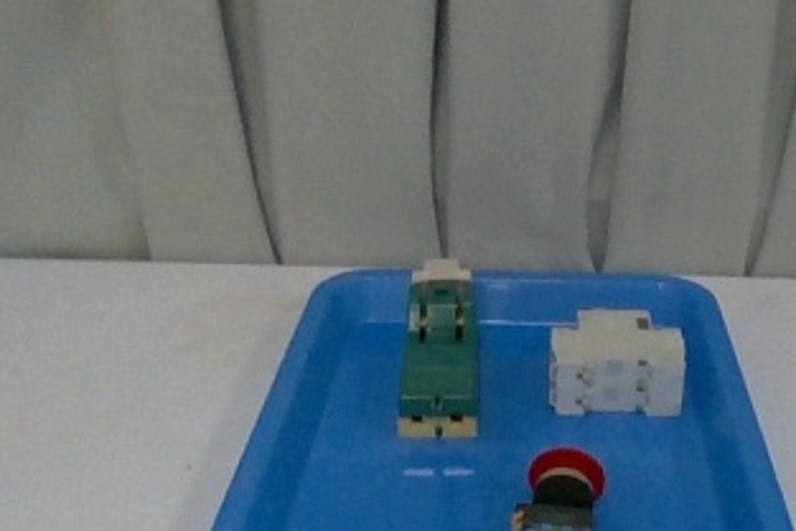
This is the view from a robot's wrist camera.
**Question:** Jaw opening for the white component @ (x=614, y=364)? (Unit: cm) Digits only.
**Answer:** 7.5

**Question:** how far away is the blue tray @ (x=354, y=529) from the white component @ (x=614, y=364)
(Unit: cm) Digits only.
**Answer:** 17.5

**Question:** What's the range from the camera to the blue tray? (Unit: cm) Digits only.
**Answer:** 50.2

